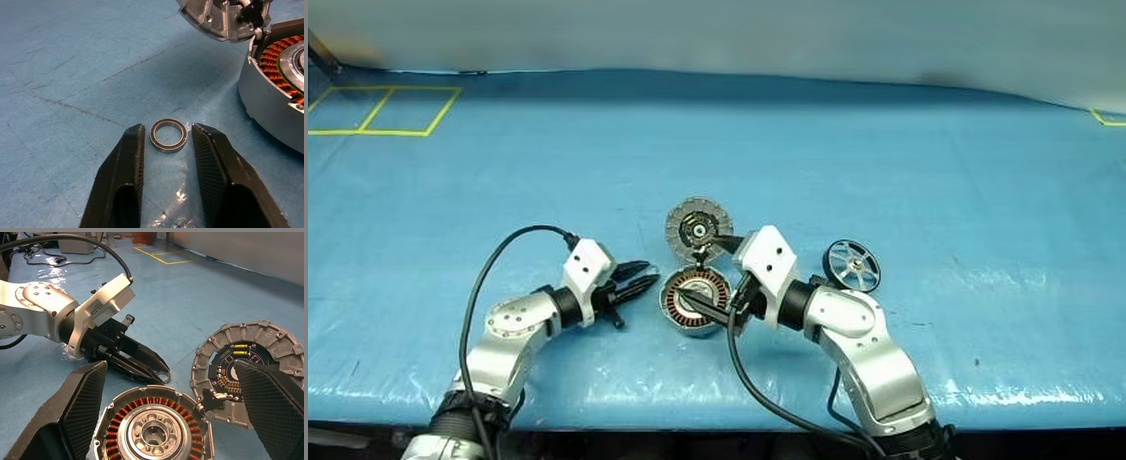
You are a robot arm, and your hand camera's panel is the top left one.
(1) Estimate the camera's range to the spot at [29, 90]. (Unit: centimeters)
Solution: 14.1 centimeters from the camera.
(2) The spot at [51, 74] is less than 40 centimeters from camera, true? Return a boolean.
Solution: true
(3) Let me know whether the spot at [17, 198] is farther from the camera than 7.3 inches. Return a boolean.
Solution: false
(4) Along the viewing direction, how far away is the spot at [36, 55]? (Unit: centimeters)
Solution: Estimated at 17.1 centimeters.
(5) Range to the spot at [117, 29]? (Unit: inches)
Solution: I'd say 7.6 inches.
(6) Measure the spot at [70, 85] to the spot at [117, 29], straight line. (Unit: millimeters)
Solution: Straight line: 89 millimeters.
